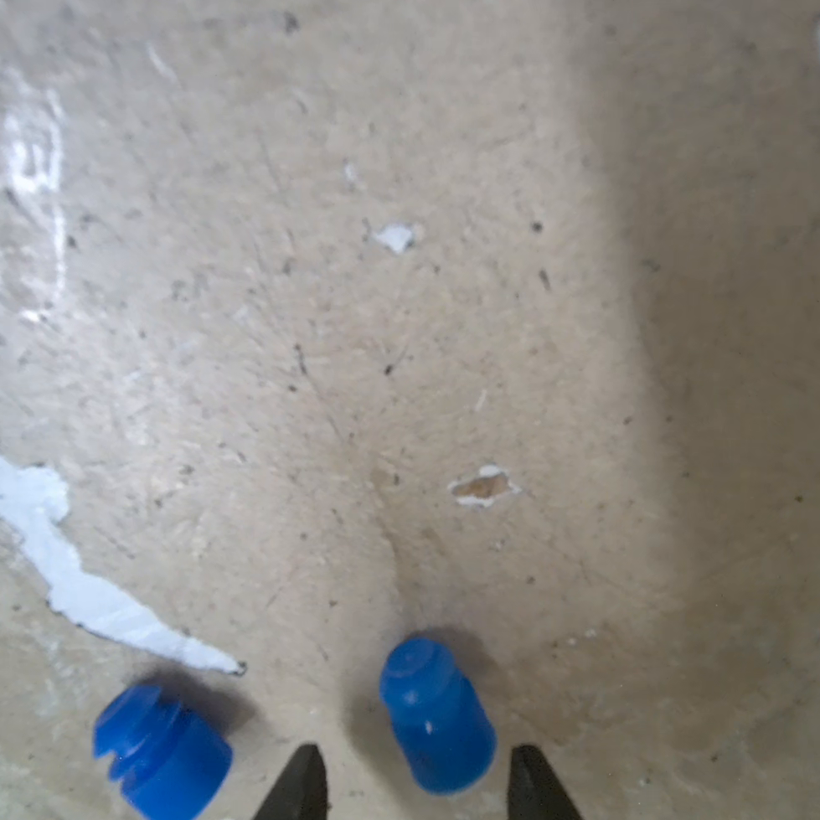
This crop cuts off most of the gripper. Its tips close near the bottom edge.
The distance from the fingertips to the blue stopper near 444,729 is 1.1 cm.
